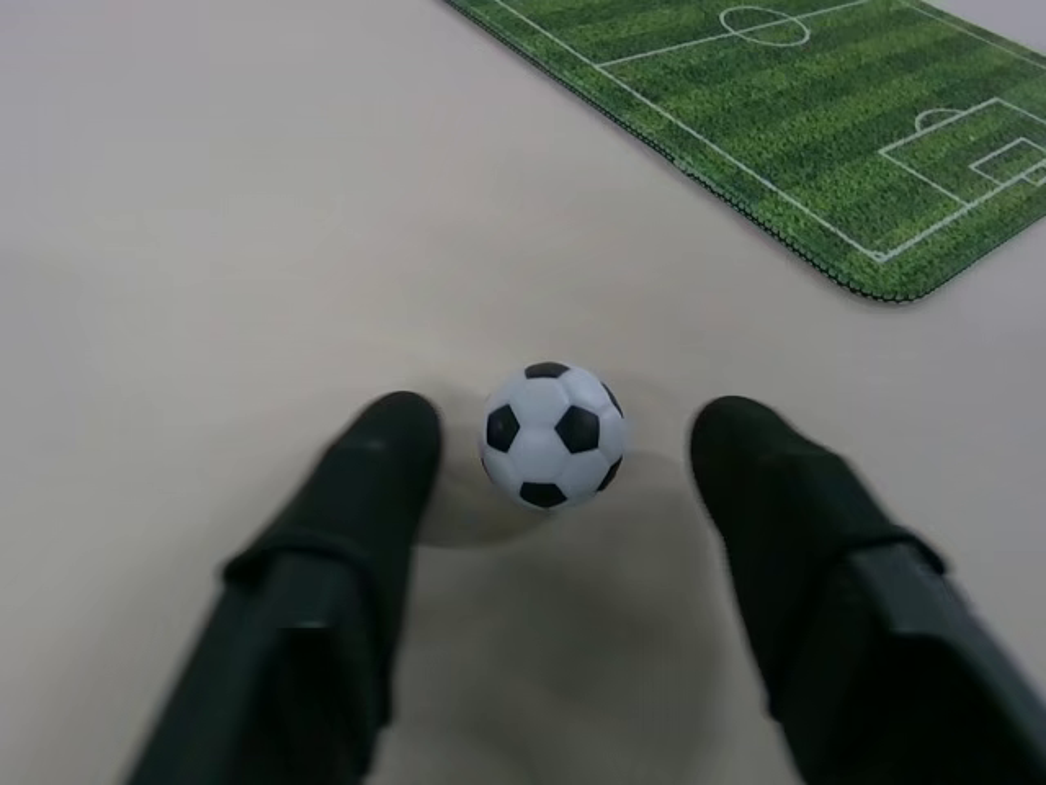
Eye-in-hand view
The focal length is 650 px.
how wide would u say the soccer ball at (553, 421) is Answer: about 0.9 inches
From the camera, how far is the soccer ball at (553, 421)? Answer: about 3.7 inches
